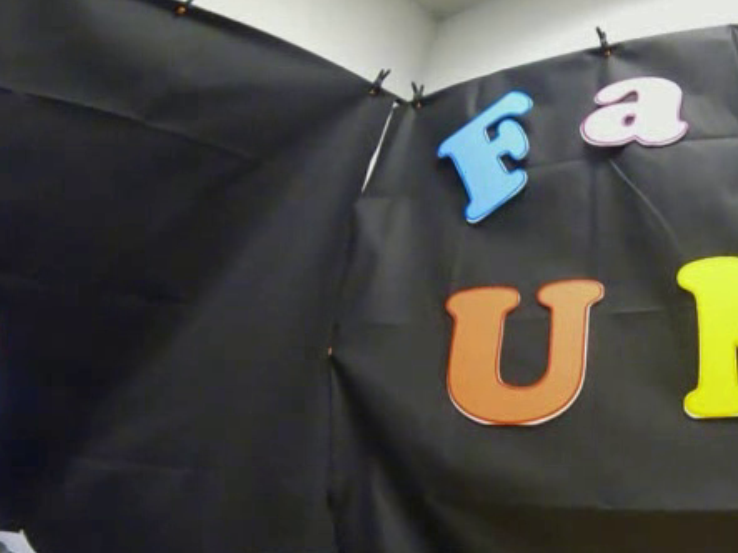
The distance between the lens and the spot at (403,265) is 45 in.
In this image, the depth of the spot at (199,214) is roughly 42 in.
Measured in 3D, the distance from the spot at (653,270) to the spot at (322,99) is 37 in.
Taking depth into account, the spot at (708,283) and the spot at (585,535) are 19 in apart.
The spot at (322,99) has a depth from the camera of 50 in.
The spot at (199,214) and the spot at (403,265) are 18 in apart.
